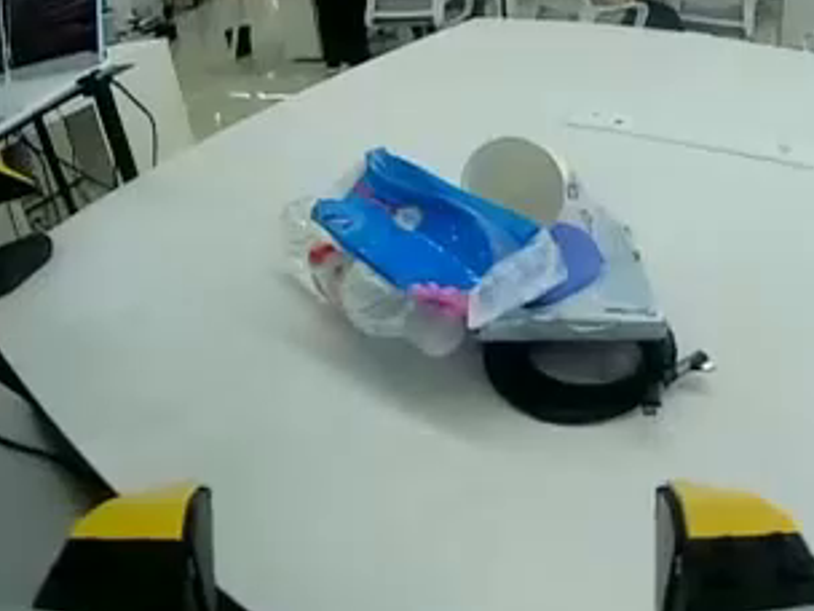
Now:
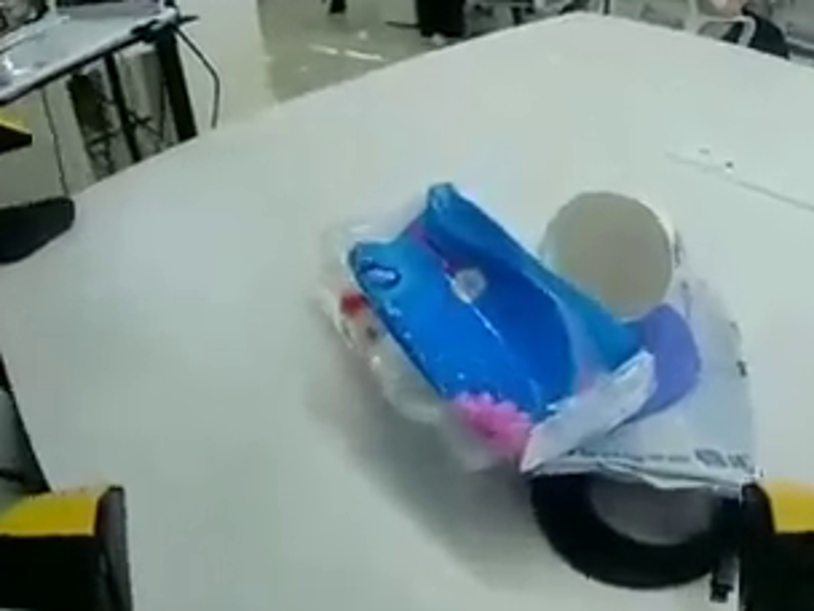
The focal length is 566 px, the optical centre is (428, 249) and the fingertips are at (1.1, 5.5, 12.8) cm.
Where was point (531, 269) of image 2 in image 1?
[455, 196]
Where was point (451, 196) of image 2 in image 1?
[385, 157]
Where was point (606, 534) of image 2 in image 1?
[551, 384]
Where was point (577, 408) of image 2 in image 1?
[501, 276]
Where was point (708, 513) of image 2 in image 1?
[631, 360]
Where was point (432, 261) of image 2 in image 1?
[377, 207]
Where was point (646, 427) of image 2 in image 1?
[566, 303]
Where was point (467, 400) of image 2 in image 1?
[418, 287]
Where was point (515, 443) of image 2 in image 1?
[459, 307]
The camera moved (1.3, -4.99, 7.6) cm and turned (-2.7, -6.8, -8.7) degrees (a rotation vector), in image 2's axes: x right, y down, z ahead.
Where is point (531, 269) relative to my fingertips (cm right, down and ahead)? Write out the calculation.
Same point in image 1: (455, 196)
Lens distortion: small
Corrected for the turn = (455, 196) rotated by (2.7, 6.8, 8.7) degrees = (533, 178)
Shift in y = 178 − 269 = -91 px
Pixels from centre = 178 − 249 = -71 px
Depth = (focal length × move down − pixels from centre × move ahead) / shift = (566 × (-4.99) − (-71) × 7.6) / (-91) = (-2824.34 − (-539.6)) / (-91) = -2284.74 / (-91) = 25.1 cm
Right of the camera = (x − centre x) × depth / focal length = (531 − 428) × 25.1 / 566 = 4.6 cm
Down from the camera = (y − centre y) × depth / focal length = (269 − 249) × 25.1 / 566 = 0.9 cm
From the fingertips = (right, down, depth) − fingertips = (4.6, 0.9, 25.1) − (1.1, 5.5, 12.8) = (3.5, -4.6, 12.3) cm
Between the fingers? no
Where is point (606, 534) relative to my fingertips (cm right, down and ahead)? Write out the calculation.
Same point in image 1: (551, 384)
Lens distortion: too large to triangulate
Estimated depth ≈ 21.0 cm
Right of the camera ≈ 7.5 cm
Down from the camera ≈ 12.1 cm
From the fingertips = (right, down, depth) − fingertips = (7.5, 12.1, 21.0) − (1.1, 5.5, 12.8) = (6.4, 6.6, 8.2) cm
Between the fingers? no
